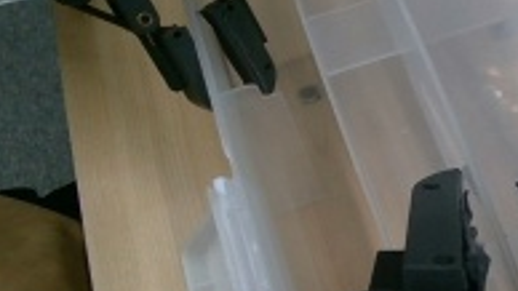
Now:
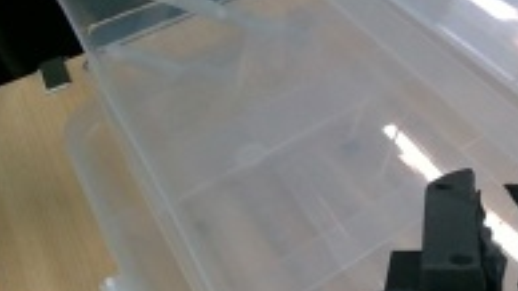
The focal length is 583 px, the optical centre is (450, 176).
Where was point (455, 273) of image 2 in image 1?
on the gripper
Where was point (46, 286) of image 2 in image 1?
[129, 119]
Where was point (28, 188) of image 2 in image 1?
out of view
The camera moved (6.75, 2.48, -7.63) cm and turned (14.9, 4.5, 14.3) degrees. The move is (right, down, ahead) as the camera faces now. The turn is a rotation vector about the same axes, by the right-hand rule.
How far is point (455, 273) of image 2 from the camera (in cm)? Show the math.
Same point in image 1: it moves with the camera, so can't triangulate
Depth by eye ≈ 7.7 cm
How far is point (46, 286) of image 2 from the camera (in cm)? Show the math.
Same point in image 1: (129, 119)
Lens distortion: small
Without the rotation = (129, 119) rotated by (-14.9, -4.5, -14.3) degrees = (72, 365)
Parallax in y = 365 - 286 = 79 px
Pixels from centre = 365 - 176 = 189 px
Depth = (focal length * move down - pixels from centre * move ahead) / parallax = (583 * 2.48 - 189 * (-7.63)) / 79 = (1445.84 - (-1442.07)) / 79 = 2887.91 / 79 = 36.6 cm
